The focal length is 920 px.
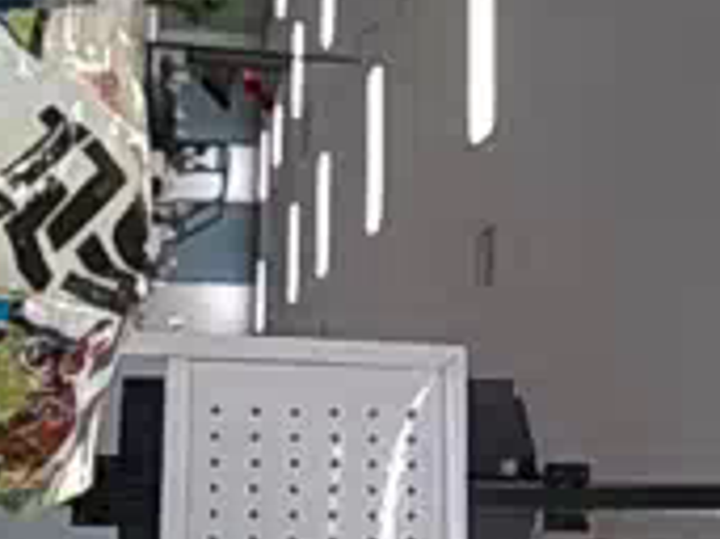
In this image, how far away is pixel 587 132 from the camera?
3.518 m

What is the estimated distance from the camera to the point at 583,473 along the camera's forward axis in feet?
5.062

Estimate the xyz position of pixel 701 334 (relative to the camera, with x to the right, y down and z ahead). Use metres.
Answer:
(0.937, 0.187, 2.697)

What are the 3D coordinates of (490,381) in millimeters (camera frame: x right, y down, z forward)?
(231, 206, 1708)

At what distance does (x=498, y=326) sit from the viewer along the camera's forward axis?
4123 mm

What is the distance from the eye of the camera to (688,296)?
9.105ft

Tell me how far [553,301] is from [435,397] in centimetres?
314.6

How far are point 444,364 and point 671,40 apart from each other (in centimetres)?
266.0

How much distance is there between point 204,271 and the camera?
30.195ft

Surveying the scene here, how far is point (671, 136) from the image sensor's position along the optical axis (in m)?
2.947

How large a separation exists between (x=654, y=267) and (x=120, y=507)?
2070 mm

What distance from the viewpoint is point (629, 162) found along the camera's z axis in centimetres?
319.3

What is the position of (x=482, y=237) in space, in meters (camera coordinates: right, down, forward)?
(0.555, -0.144, 4.449)

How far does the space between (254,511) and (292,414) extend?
0.213 feet

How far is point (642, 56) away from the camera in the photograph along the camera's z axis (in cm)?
317.4

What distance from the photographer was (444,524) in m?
0.584
